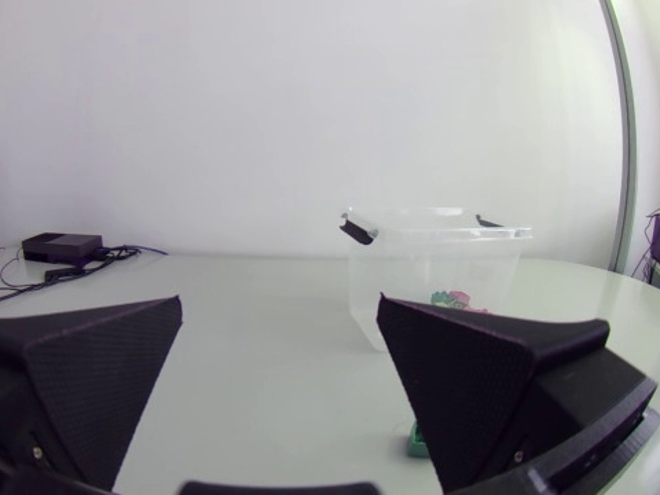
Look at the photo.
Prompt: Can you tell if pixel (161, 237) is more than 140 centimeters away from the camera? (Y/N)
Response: N

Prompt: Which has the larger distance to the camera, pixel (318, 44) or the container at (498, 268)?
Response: pixel (318, 44)

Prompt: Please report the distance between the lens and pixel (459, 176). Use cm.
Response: 82.2 centimeters

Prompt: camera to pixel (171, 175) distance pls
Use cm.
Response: 71.6 centimeters

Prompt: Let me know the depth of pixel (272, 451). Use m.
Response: 0.241 meters

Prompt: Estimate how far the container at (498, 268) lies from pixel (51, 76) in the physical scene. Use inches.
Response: 48.8 inches

